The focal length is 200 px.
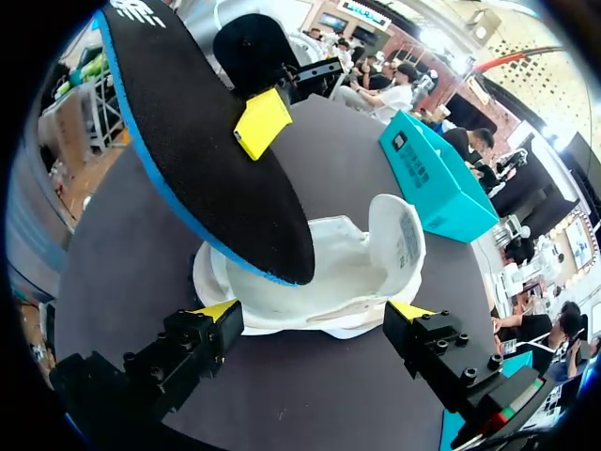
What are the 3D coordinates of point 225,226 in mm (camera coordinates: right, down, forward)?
(-29, -1, 61)

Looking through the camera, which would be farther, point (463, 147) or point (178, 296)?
point (463, 147)

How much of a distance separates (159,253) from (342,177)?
35.5 centimetres

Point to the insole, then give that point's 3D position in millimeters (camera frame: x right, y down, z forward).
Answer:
[208,160], at (-37, -25, 59)

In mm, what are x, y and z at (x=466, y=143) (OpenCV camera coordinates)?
(1303, -753, 1197)

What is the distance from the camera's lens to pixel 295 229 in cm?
12.2

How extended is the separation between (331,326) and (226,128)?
185 mm

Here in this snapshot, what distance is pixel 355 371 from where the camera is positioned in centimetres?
20.4

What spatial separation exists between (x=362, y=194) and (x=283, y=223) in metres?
0.315

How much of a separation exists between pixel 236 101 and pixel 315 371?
264mm

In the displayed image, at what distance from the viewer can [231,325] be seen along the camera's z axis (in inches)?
3.43

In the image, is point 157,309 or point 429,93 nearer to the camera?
point 157,309

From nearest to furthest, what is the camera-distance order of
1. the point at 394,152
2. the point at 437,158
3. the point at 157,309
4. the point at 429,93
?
the point at 157,309
the point at 437,158
the point at 394,152
the point at 429,93

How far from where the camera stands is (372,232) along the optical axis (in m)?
0.174

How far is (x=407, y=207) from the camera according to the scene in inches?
4.84

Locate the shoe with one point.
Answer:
(347,283)

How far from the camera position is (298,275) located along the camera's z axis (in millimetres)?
104

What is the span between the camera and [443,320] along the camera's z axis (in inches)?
2.64

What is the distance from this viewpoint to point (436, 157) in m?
0.362
